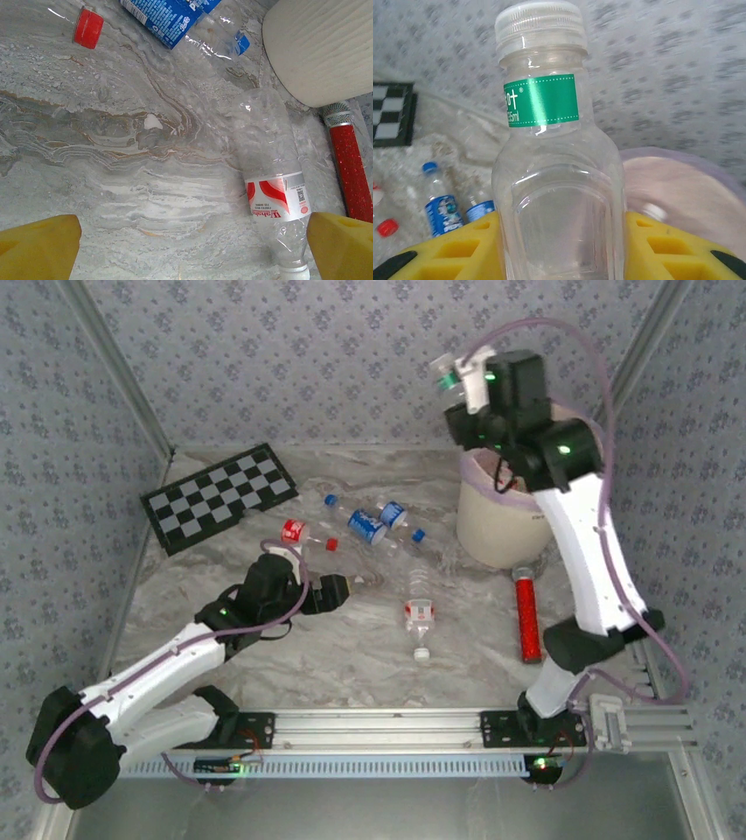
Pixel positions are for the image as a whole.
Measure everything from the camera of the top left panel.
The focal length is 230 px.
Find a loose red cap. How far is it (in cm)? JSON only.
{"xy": [88, 27], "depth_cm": 18.9}
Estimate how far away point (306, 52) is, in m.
0.348
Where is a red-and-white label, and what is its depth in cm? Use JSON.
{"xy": [274, 187], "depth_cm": 24.9}
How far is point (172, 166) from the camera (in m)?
0.248
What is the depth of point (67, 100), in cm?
20.7
